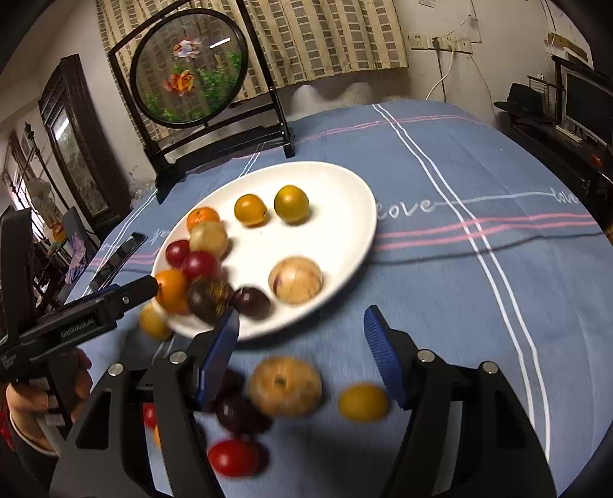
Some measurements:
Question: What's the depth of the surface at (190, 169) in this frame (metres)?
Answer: The estimated depth of the surface at (190, 169) from the camera is 0.517 m.

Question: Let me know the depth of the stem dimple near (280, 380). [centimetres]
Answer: Relative to the camera, the stem dimple near (280, 380) sits at a depth of 12.2 cm.

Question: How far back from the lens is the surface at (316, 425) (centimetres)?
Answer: In this image, the depth of the surface at (316, 425) is roughly 11.7 cm.

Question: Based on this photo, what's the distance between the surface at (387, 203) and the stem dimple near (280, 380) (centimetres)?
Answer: From the surface at (387, 203) to the stem dimple near (280, 380) it is 20.4 cm.

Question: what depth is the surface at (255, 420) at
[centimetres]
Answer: The surface at (255, 420) lies at roughly 11.6 cm from the camera.

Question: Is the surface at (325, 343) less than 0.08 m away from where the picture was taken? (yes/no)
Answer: no

